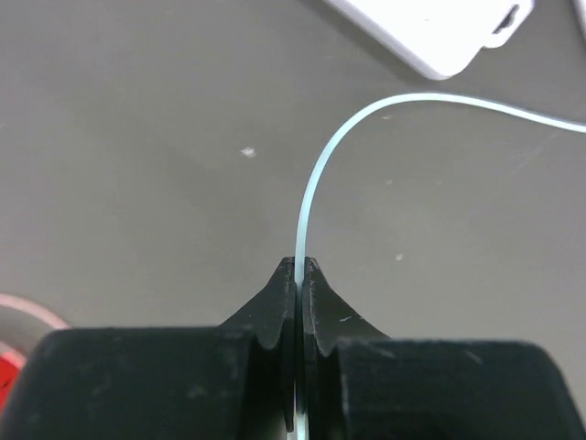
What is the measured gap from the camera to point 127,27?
19.2cm

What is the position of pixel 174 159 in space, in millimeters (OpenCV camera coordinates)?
(-73, -36, 211)

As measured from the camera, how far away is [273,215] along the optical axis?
0.21 metres

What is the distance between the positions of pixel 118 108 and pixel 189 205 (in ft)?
0.23

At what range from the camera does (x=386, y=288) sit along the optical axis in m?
0.22

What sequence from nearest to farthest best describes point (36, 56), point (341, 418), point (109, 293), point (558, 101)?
point (341, 418)
point (558, 101)
point (36, 56)
point (109, 293)

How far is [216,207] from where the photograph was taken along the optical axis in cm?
21.6

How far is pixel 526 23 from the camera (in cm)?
17.0

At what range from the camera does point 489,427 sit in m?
0.03

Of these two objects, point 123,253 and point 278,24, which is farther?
point 123,253

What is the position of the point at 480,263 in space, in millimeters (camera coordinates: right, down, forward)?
(106, 25, 206)

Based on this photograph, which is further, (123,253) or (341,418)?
(123,253)

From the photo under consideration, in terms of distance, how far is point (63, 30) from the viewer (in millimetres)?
197

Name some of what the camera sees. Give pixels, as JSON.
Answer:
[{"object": "thin cable", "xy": [316, 174]}]

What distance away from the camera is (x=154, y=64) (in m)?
0.20

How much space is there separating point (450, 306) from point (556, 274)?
6.1 cm

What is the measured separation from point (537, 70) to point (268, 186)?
0.15 metres
